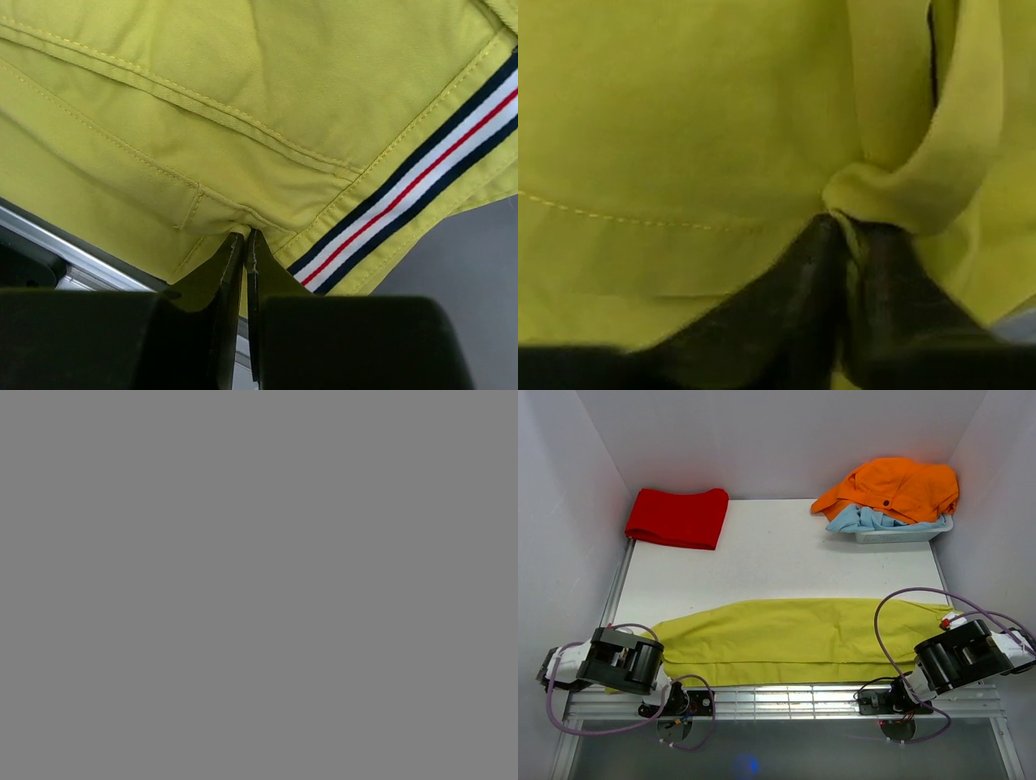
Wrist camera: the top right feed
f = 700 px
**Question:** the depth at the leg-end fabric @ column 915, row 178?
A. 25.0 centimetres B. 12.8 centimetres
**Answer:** B.

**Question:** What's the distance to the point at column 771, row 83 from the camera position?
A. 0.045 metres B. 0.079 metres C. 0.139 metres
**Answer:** C.

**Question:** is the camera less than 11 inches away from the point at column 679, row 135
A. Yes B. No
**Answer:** A.

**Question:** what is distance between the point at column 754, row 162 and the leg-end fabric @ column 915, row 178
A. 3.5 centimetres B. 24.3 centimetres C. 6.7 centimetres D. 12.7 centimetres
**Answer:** A.

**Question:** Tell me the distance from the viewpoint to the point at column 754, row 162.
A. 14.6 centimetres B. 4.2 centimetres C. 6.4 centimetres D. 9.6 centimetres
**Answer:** A.

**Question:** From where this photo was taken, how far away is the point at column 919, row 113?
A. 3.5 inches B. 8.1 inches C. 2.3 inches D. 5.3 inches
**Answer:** D.

